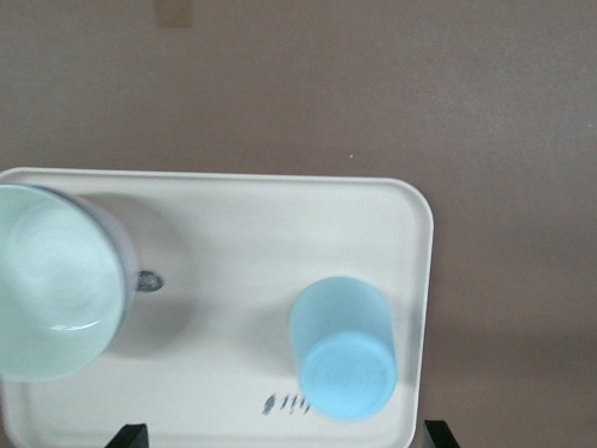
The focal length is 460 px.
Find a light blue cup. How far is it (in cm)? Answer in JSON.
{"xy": [341, 328], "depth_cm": 26.5}
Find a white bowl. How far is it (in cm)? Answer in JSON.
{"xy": [33, 272], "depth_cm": 30.7}
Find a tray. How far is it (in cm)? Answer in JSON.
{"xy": [198, 365], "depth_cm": 34.3}
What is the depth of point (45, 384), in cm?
34.3
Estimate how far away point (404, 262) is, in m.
0.329
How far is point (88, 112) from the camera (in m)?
0.302
